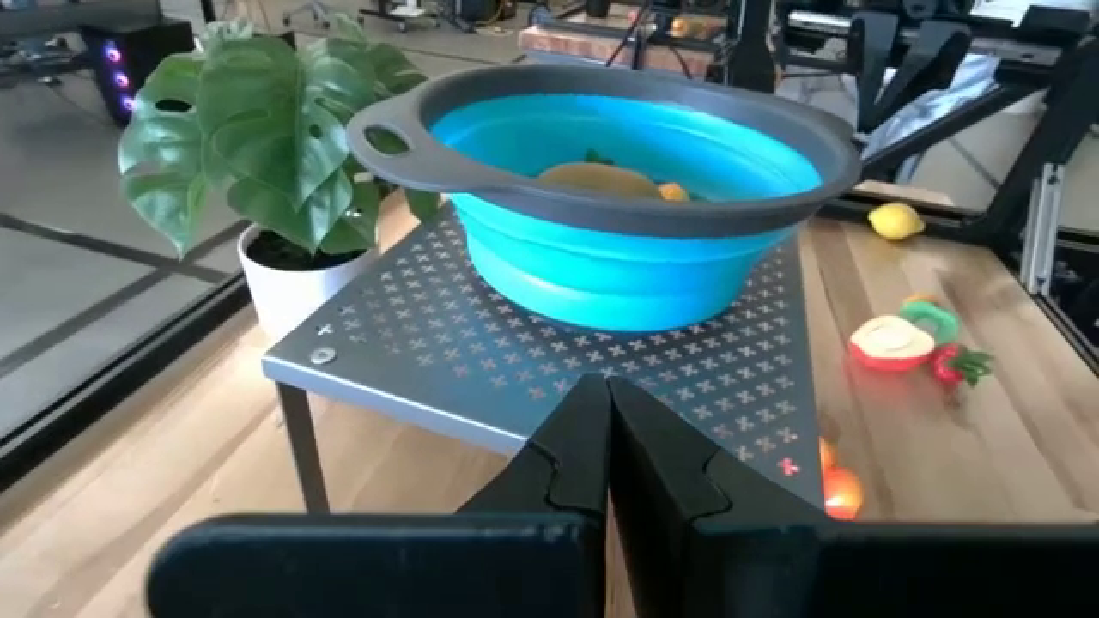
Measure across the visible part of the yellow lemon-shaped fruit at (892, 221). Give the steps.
True span ≈ 5.1 cm
Endpoints: (874, 229), (915, 212)
Span in the image = √((915 − 874)² + (229 − 212)²) = 44 px
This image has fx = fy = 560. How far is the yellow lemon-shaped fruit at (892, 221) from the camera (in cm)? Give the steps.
Depth = focal length × true span ÷ span in the image = 560 × 5.1 ÷ 44 = 64.9 cm
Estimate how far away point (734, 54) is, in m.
0.648
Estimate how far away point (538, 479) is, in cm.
6.6
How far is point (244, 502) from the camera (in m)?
0.313
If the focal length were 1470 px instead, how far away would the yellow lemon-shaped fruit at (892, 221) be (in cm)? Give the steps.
Depth = focal length × true span ÷ span in the image = 1470 × 5.1 ÷ 44 = 170.4 cm
